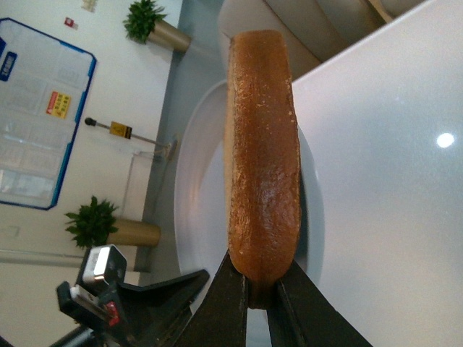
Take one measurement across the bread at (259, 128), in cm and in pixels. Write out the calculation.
Physical size ~ 9.1 cm
Edge pixels: (256, 31), (267, 306)
Apparent size = sqrt((267 - 256)**2 + (306 - 31)**2) = 275 px
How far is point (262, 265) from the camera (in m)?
0.075
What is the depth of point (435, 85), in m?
0.446
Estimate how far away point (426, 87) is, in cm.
45.7
